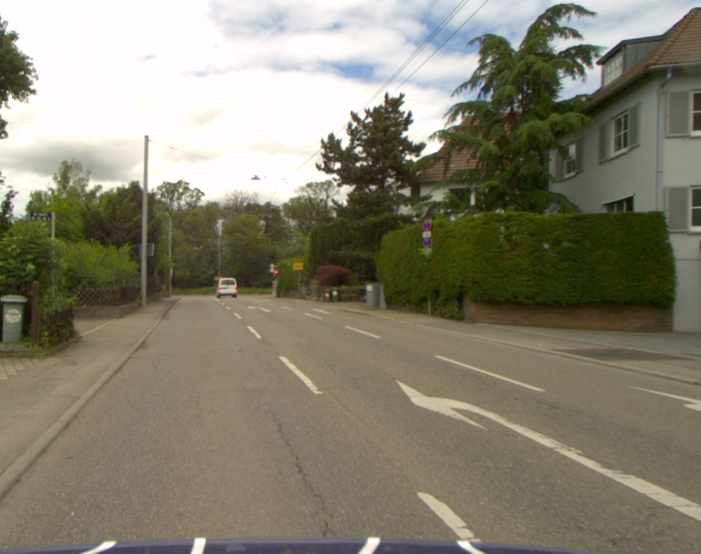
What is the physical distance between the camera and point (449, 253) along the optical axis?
1989 cm

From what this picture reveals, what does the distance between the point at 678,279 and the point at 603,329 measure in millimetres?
2393

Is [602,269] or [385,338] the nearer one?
[385,338]

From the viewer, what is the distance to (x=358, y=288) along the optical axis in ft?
129

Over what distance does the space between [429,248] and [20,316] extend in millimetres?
16188

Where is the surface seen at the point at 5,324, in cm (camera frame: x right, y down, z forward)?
(-640, 89, 823)

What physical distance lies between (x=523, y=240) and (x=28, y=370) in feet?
50.4

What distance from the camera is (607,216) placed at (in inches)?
741

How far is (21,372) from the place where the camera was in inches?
294

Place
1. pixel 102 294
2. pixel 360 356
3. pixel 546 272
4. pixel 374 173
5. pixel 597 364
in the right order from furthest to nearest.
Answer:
pixel 374 173
pixel 546 272
pixel 102 294
pixel 597 364
pixel 360 356

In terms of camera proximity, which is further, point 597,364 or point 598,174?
point 598,174

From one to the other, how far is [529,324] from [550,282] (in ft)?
5.04

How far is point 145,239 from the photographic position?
77.0 ft

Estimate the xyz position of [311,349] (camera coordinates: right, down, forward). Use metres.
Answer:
(-0.96, 1.56, 11.24)

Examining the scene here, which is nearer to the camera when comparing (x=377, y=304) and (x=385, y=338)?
(x=385, y=338)

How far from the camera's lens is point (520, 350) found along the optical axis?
43.3 feet

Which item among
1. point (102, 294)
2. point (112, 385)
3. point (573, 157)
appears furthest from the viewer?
point (573, 157)

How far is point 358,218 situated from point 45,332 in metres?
26.0

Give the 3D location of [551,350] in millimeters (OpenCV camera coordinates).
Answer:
(4092, 1621, 13131)

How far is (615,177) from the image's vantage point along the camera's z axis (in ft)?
71.8

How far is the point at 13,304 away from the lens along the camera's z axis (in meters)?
8.30

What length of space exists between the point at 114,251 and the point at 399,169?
1854 cm

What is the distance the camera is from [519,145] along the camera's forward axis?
2253cm
